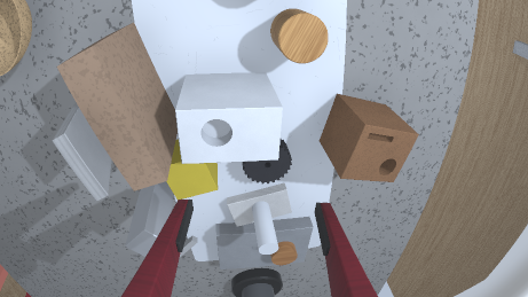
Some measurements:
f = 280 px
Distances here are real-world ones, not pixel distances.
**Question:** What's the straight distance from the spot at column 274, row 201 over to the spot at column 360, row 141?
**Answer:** 14.5 centimeters

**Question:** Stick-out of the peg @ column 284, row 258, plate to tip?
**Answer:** 1.6 centimeters

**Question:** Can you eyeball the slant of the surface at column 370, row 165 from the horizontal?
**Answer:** 0°

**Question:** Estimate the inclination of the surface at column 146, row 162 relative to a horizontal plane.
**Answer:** 1°

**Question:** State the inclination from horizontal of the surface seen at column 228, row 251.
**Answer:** 0°

